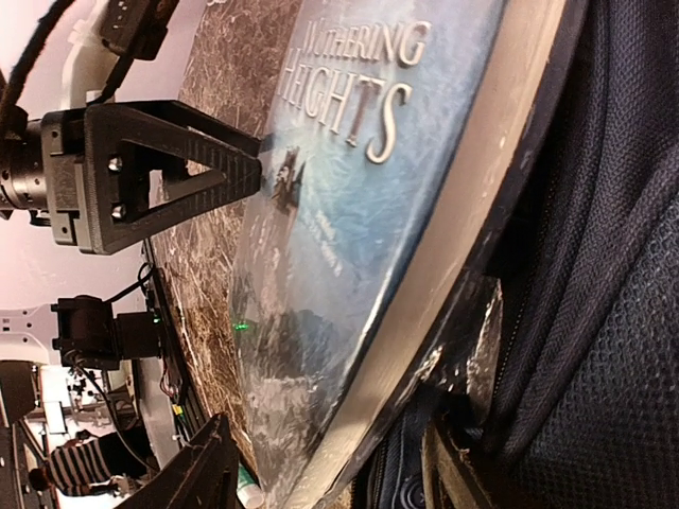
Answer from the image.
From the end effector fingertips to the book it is 89 millimeters.
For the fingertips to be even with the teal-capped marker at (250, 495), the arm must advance 71 millimeters.
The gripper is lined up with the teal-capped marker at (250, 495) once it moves 63 millimeters to the left and 186 millimeters down.
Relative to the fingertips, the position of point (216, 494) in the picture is lower.
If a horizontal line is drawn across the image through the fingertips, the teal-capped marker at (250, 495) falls below it.
